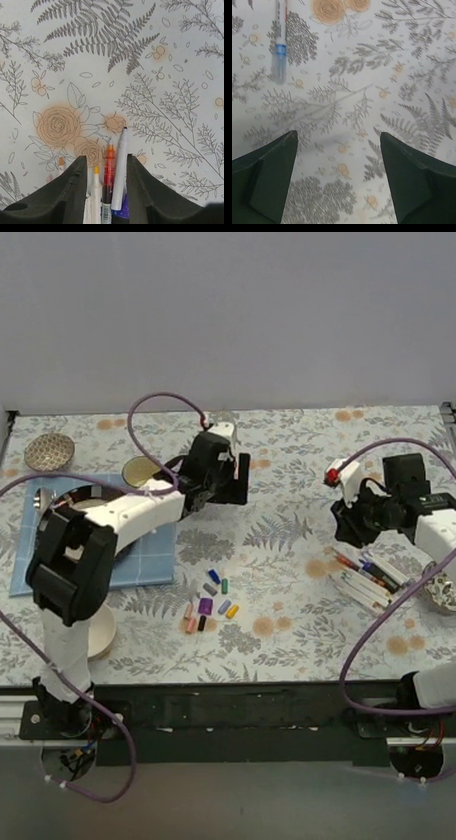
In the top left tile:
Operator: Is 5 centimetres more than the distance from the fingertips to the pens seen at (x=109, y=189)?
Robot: no
